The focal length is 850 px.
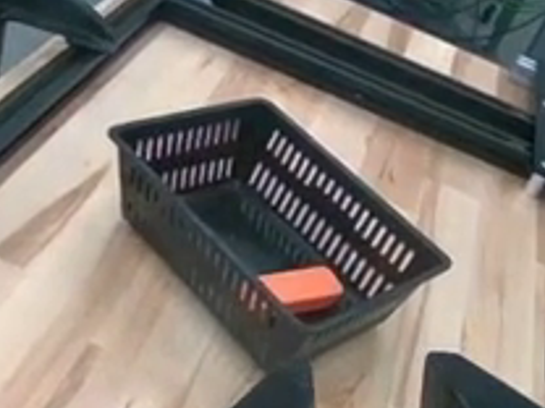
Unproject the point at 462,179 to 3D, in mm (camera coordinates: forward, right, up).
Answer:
(616, 139, 18)

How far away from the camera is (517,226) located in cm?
58.7

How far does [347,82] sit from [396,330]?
0.249m

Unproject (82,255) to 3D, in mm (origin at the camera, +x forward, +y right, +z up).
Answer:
(436, -96, -26)

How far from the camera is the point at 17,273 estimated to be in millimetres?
413

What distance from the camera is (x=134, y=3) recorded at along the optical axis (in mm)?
639

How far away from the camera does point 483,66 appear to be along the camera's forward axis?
786mm

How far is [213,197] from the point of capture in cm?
50.3

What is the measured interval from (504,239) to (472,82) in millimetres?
223

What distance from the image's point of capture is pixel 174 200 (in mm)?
413

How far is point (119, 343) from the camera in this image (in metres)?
0.397

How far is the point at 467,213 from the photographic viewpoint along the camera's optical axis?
22.97 inches

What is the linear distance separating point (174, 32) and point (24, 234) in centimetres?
26.4

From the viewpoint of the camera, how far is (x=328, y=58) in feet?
2.186

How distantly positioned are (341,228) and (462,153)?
0.204 meters

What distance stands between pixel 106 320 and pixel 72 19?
0.233 meters

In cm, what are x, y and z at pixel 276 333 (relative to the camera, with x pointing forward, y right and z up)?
(39.4, 0.2, -6.1)

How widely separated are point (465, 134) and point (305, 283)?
264mm
